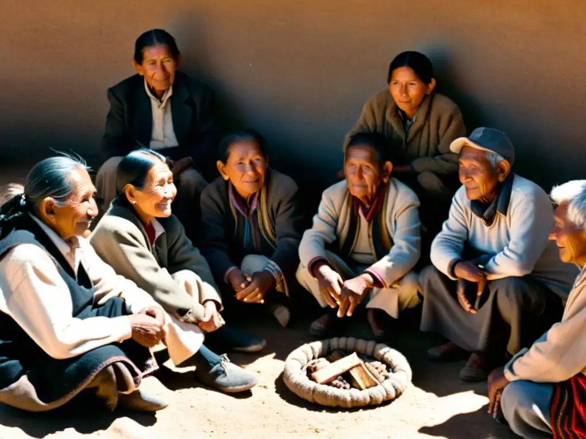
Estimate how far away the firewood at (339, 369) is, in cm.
508.2
